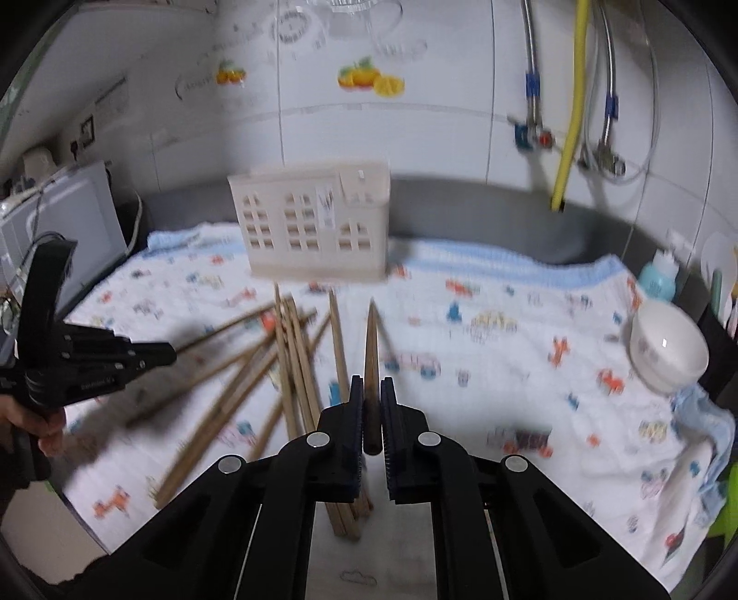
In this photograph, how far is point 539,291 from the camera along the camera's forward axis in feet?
1.115

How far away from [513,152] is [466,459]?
0.442 metres

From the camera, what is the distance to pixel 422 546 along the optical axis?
0.128 m

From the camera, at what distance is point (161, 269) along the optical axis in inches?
16.05

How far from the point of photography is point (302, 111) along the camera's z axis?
1.164 feet

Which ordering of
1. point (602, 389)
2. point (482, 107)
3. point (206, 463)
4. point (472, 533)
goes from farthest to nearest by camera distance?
point (482, 107) → point (602, 389) → point (206, 463) → point (472, 533)

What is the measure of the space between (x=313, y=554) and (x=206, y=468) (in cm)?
10.2

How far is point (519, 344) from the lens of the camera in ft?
0.865

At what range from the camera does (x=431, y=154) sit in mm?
374

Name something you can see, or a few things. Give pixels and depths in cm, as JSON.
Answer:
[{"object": "scattered wooden chopsticks", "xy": [258, 369], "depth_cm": 24.3}, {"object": "white tiled back wall", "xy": [438, 139], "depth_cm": 35.6}]

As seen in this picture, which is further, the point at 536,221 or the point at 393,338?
the point at 536,221

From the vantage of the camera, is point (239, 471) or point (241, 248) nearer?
point (239, 471)

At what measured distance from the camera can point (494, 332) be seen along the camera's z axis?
28.0 centimetres

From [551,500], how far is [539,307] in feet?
1.038

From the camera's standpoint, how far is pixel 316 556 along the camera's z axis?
124 millimetres

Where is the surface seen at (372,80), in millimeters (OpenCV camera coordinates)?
(6, -344, 312)

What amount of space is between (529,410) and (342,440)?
0.194m

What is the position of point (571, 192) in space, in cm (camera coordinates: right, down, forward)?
(33.6, -20.2, 34.8)
